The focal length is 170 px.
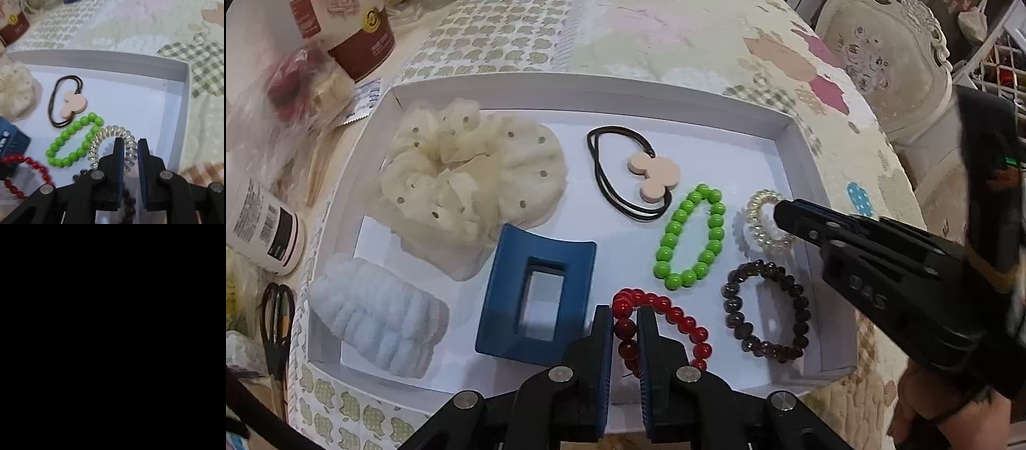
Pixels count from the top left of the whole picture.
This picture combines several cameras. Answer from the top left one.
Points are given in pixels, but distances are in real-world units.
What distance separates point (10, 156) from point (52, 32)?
0.921 ft

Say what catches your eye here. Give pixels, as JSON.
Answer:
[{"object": "half-hidden coil tie", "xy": [108, 134]}]

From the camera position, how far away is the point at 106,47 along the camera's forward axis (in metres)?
0.240

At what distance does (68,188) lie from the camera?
74 mm

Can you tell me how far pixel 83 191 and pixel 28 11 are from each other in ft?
1.927

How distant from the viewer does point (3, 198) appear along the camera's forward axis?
0.537 feet

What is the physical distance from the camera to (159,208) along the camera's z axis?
68 millimetres

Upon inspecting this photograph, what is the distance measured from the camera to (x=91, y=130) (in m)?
0.168

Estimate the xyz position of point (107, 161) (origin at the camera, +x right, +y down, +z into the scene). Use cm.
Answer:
(-0.3, 2.9, 9.3)

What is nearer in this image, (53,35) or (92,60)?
(92,60)

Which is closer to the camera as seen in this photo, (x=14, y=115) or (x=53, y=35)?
(x=14, y=115)

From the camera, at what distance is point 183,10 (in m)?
0.247

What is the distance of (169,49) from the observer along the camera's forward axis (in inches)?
8.14

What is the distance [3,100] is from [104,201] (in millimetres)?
208

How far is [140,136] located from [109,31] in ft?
0.635

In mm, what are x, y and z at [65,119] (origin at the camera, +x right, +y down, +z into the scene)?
(-56, 9, 192)

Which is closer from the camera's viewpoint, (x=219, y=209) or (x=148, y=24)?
(x=219, y=209)

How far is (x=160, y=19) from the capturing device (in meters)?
0.246
